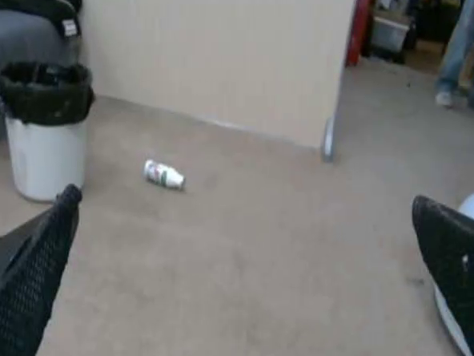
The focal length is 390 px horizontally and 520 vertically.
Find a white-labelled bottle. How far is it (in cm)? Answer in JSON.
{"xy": [163, 175], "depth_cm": 129.3}
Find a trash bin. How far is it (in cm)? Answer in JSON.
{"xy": [46, 128], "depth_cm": 104.3}
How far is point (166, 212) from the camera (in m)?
1.194
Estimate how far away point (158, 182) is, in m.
1.309
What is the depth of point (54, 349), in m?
0.748
